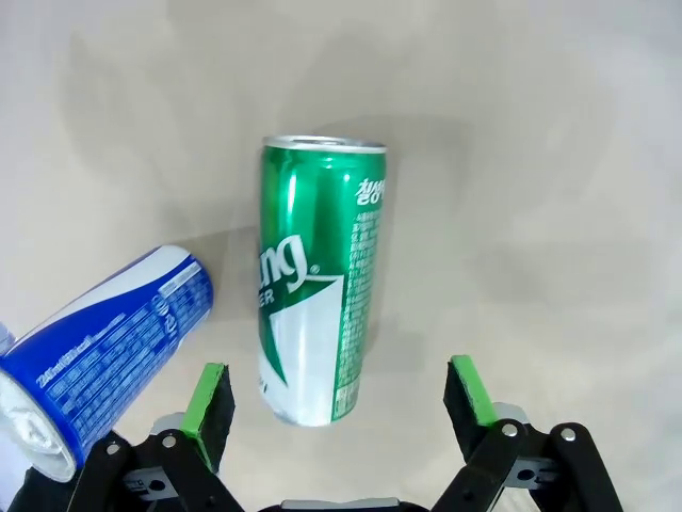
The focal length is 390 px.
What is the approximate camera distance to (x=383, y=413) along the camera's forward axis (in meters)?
0.229

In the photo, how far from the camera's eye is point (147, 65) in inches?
6.85

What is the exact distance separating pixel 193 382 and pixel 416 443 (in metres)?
0.155

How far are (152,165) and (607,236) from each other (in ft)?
0.827

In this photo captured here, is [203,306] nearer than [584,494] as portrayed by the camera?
No

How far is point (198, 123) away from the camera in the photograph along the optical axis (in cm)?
18.3

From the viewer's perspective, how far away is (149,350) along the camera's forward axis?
150 millimetres

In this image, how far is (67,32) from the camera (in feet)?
0.556

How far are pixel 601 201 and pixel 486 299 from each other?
0.271ft

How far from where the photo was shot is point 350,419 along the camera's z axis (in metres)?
0.234

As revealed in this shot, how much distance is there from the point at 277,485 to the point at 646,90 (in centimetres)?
36.5

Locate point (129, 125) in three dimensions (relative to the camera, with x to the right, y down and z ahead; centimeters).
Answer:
(-11.9, -7.8, 18.7)

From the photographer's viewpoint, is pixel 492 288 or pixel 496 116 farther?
pixel 492 288

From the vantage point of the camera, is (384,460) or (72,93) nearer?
(72,93)

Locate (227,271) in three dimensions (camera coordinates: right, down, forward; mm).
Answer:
(-62, 5, 209)

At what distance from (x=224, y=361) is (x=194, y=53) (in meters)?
0.180

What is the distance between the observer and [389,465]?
0.246 meters

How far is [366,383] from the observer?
0.222 m

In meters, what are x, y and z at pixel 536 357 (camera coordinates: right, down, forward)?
(0.116, 0.056, 0.203)

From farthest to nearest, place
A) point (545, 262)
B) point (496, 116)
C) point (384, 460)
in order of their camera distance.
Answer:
point (384, 460), point (545, 262), point (496, 116)

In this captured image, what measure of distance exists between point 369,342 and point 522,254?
0.096 meters

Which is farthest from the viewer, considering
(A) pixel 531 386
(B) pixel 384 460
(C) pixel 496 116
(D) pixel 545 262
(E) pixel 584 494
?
(B) pixel 384 460

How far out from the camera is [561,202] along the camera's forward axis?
0.172m
